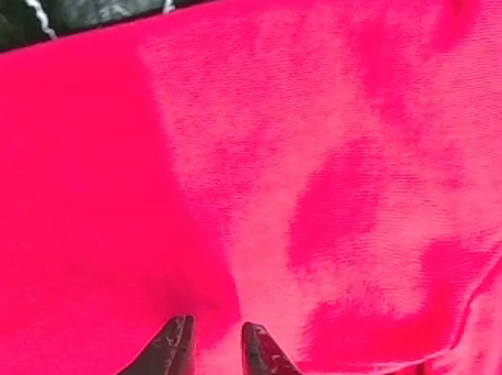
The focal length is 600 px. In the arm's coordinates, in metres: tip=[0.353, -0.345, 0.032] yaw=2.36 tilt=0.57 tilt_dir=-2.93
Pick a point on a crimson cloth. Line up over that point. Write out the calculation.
Crimson cloth: at (431, 169)
Going straight down, the gripper lands at: (207, 318)
Offset right in the picture: about 0.054 m
Offset up in the picture: about 0.039 m
Picture right, in the arm's axes = (cos(yaw), sin(yaw)) = (cos(2.36), sin(2.36)) = (-0.710, 0.704)
Picture up, in the arm's axes = (-sin(yaw), cos(yaw)) = (-0.704, -0.710)
Move = offset right * picture right + offset up * picture up = 0.054 * (-0.710, 0.704) + 0.039 * (-0.704, -0.710) = (-0.066, 0.010) m
Goal = tip + move = (0.353, -0.345) + (-0.066, 0.010) = (0.287, -0.335) m
Length of the move = sqrt((-0.066)^2 + 0.010^2) = 0.067 m
Lined up before moving (within 0.02 m)? 0.067 >= 0.02, so no
